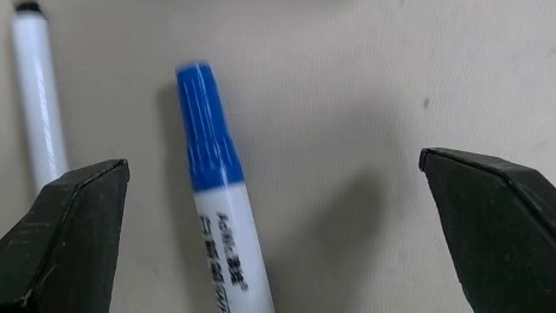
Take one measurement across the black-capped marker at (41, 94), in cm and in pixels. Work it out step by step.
True span ~ 1.1 cm
Endpoints: (21, 98), (57, 92)
Apparent span = sqrt((57 - 21)**2 + (98 - 92)**2) = 36 px
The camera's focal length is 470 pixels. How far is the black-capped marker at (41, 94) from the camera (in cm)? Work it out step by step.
Depth = focal length * true span / apparent span = 470 * 1.1 / 36 = 14.4 cm
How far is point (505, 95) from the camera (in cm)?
12.2
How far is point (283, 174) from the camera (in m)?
0.130
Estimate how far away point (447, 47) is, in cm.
12.4
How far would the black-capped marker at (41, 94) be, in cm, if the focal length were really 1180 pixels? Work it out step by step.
Depth = focal length * true span / apparent span = 1180 * 1.1 / 36 = 36.1 cm
